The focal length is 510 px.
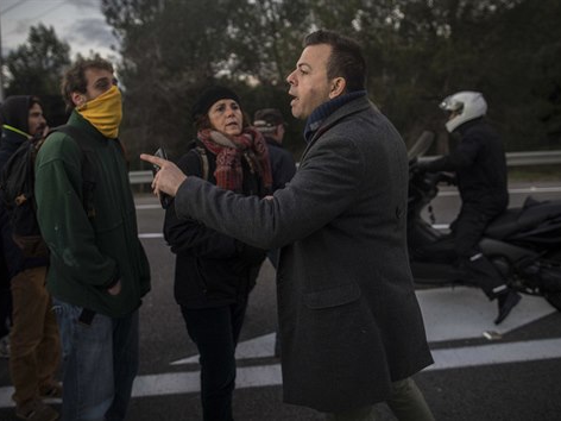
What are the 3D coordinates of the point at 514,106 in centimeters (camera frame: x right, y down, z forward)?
(749, -334, 1642)

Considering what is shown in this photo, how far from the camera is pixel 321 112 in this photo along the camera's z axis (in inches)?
70.6

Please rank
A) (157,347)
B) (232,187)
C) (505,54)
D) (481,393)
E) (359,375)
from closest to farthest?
(359,375)
(232,187)
(481,393)
(157,347)
(505,54)

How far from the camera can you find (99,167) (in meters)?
2.21

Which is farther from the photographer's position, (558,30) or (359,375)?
(558,30)

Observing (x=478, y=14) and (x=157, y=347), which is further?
(x=478, y=14)

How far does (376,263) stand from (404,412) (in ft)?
2.47

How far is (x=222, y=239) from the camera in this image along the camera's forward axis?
2.36 metres

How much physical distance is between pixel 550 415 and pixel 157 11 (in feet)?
63.5

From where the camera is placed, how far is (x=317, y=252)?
1781 millimetres

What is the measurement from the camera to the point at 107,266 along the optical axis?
2.11 metres

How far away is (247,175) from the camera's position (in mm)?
2643

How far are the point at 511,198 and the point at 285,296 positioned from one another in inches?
349

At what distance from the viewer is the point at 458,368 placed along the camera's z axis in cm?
336

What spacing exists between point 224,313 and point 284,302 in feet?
1.98

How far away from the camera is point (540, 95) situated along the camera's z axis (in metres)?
17.4

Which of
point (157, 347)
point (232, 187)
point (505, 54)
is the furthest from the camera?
point (505, 54)

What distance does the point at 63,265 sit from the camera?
84.0 inches

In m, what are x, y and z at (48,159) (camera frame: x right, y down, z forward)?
(-0.95, -0.21, 2.05)

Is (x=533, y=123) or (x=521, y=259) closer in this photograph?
(x=521, y=259)

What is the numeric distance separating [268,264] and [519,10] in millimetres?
14076

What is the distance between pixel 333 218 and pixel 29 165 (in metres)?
1.58

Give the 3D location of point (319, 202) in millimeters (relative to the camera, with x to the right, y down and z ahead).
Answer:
(123, -25, 1621)
